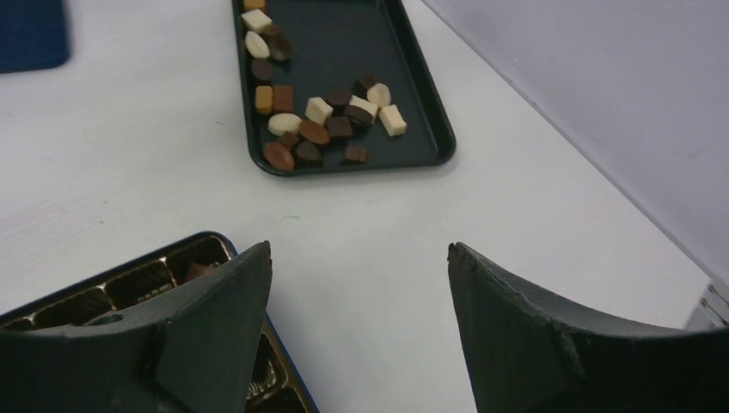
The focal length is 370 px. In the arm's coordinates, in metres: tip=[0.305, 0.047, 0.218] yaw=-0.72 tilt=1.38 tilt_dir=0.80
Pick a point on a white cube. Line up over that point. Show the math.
White cube: at (390, 116)
Where the gripper would land: (301, 334)
Gap right in the picture ≈ 0.085 m
Gap up in the picture ≈ 0.254 m
Picture right, in the arm's axes = (cos(yaw), sin(yaw)) = (cos(-0.72), sin(-0.72)) = (0.752, -0.659)
Picture up, in the arm's axes = (-sin(yaw), cos(yaw)) = (0.659, 0.752)
Move = gap right × picture right + gap up × picture up = 0.085 × (0.752, -0.659) + 0.254 × (0.659, 0.752) = (0.231, 0.135) m
Goal = tip + move = (0.305, 0.047) + (0.231, 0.135) = (0.536, 0.182) m
Length of the move = √(0.231² + 0.135²) = 0.268 m
Lined up before moving (within 0.02 m)? 0.268 ≥ 0.02, so no
